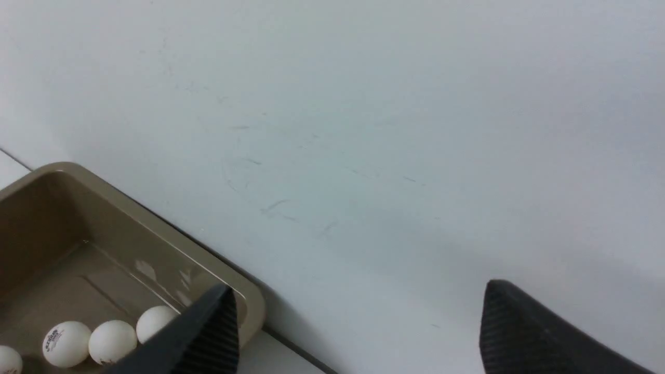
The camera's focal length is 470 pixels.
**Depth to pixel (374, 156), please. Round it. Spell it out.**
Twenty-one centimetres

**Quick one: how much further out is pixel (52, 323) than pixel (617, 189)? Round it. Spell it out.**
Thirty-one centimetres

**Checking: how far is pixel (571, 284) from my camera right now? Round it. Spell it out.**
Nineteen centimetres

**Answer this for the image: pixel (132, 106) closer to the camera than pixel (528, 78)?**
No

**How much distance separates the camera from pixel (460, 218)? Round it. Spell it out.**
Twenty centimetres

